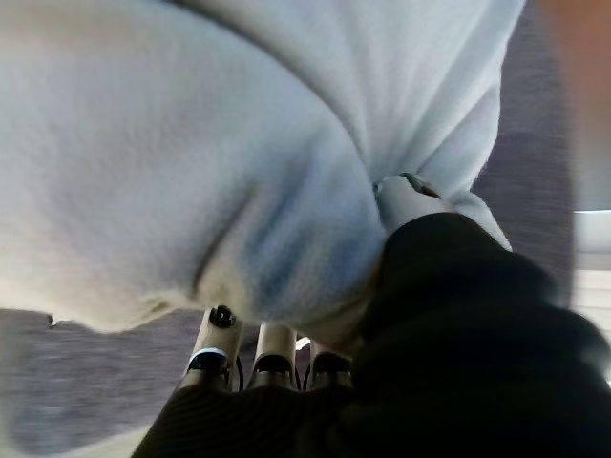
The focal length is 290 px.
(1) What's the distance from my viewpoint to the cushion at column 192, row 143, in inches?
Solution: About 2.4 inches
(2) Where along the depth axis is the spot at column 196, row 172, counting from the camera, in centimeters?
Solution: About 6.2 centimeters
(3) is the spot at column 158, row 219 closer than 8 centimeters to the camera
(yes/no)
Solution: Yes
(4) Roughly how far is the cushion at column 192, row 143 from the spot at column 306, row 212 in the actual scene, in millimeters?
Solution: About 28 millimeters
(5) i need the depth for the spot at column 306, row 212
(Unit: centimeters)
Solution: About 6.8 centimeters
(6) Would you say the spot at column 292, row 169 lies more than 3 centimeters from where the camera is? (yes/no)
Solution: Yes
